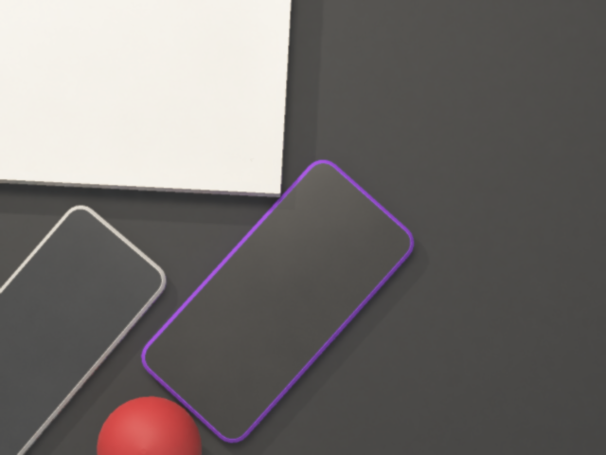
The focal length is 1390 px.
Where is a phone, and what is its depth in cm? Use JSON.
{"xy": [277, 300], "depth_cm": 78.8}
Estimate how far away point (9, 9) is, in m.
0.813
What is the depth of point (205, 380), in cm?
78.3
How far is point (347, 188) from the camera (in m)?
0.795
